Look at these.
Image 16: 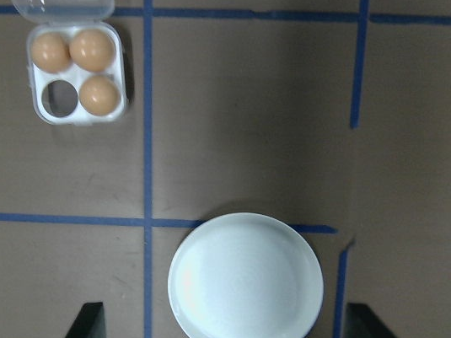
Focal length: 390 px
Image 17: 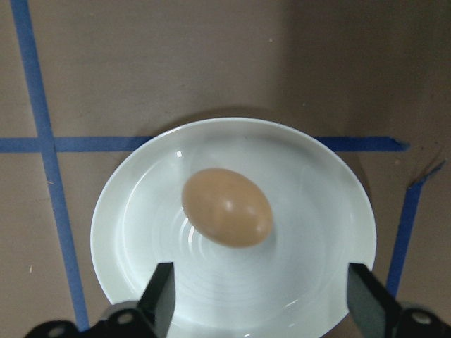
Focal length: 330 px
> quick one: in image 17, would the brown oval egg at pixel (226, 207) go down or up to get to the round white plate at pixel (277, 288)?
down
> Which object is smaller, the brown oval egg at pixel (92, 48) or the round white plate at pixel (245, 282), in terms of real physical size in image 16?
the brown oval egg
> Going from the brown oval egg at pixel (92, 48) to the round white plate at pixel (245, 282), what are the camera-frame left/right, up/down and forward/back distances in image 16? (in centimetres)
right 16.8 cm / down 25.7 cm / forward 8.0 cm
